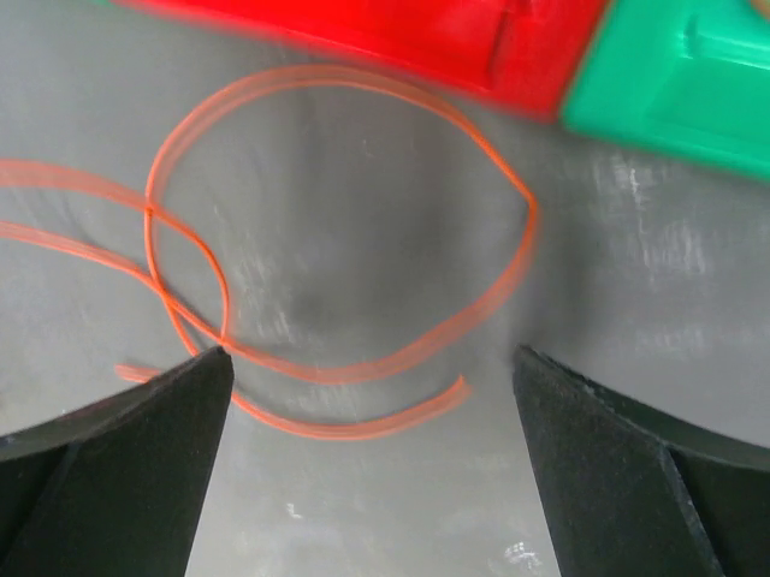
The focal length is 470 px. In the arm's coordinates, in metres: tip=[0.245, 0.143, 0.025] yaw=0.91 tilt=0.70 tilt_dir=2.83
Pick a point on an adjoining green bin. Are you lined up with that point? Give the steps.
Adjoining green bin: pixel (675, 75)
Going straight down, the gripper lands at: (385, 342)
Offset right in the picture ≈ 0.066 m
Offset up in the picture ≈ 0.073 m
Picture right, in the arm's axes = (cos(yaw), sin(yaw)) = (cos(0.91), sin(0.91)) = (0.614, 0.790)
Picture up, in the arm's axes = (-sin(yaw), cos(yaw)) = (-0.790, 0.614)
Move = offset right × picture right + offset up × picture up = 0.066 × (0.614, 0.790) + 0.073 × (-0.790, 0.614) = (-0.017, 0.097) m
Goal = tip + move = (0.245, 0.143) + (-0.017, 0.097) = (0.228, 0.240) m
Distance to move = √((-0.017)² + 0.097²) = 0.098 m
Lined up (within 0.02 m)? 0.098 ≥ 0.02, so no
